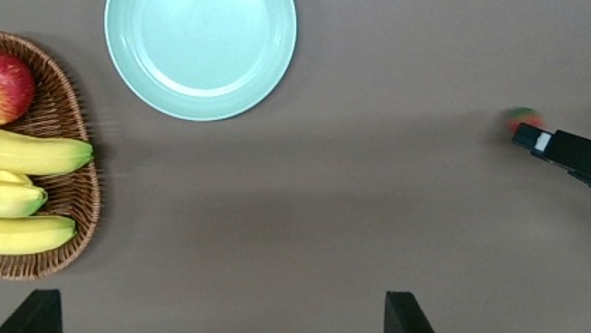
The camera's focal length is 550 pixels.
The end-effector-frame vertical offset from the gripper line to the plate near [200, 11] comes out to 11.5 cm up.
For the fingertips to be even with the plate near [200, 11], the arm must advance 42.5 cm.
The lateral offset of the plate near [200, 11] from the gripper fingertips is 5.2 cm left.
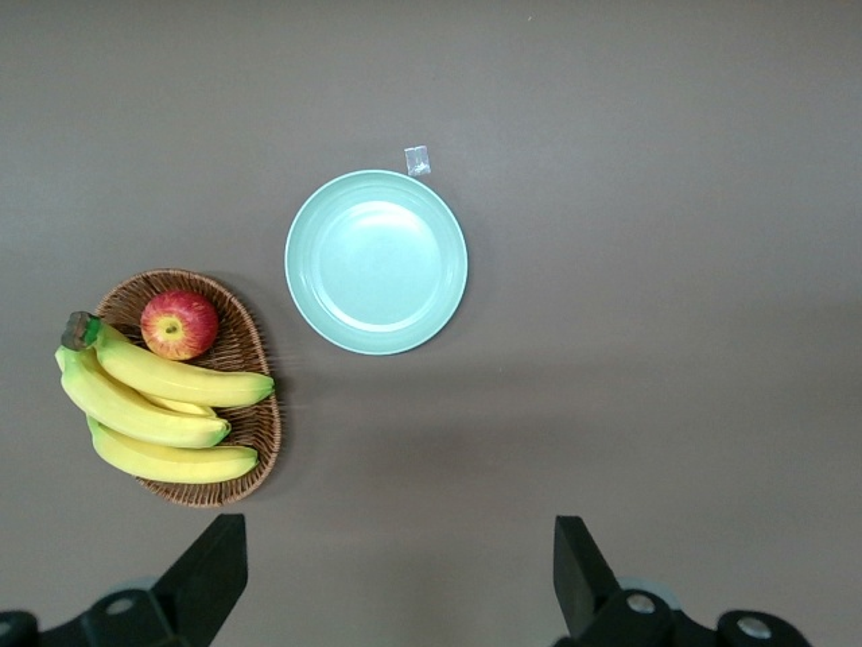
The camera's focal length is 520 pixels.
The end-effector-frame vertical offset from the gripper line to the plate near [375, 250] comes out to 11.3 cm up.
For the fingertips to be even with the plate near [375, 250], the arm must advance 42.7 cm.
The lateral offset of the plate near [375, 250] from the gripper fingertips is 5.7 cm left.
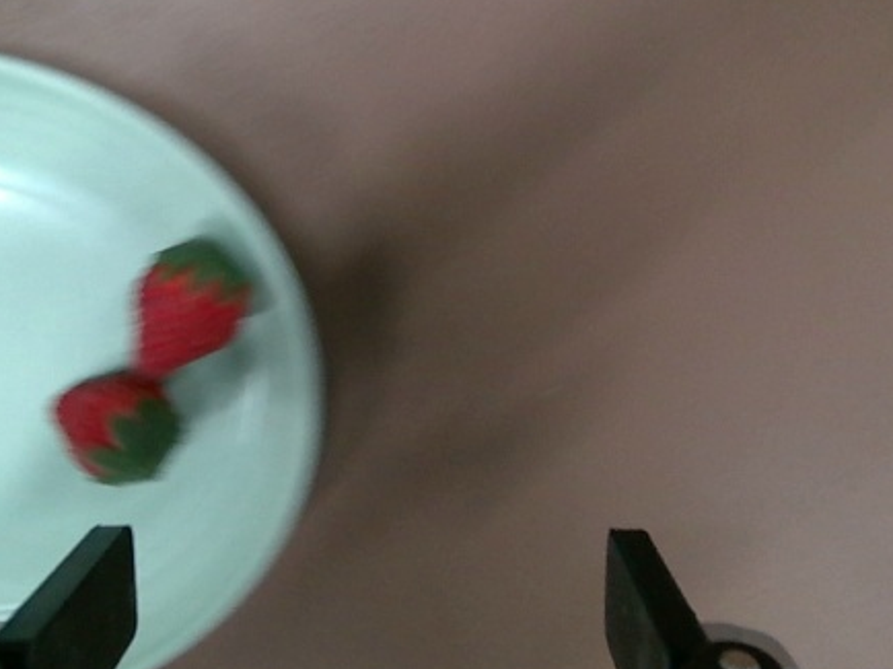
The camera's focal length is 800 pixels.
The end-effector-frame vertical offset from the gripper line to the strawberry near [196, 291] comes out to 4.4 cm up.
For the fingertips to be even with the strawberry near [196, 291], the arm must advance 5.8 cm.
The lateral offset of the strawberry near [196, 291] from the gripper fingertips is 5.2 cm left.
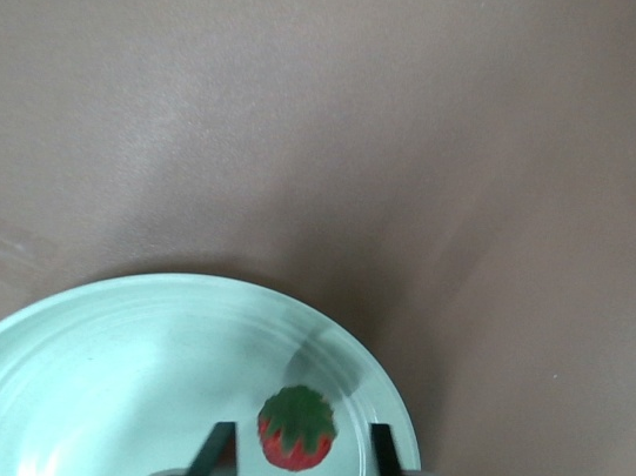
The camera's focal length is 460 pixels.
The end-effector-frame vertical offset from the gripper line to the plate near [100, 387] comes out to 1.5 cm up.
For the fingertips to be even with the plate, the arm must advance 2.0 cm.
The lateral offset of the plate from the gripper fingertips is 8.3 cm left.
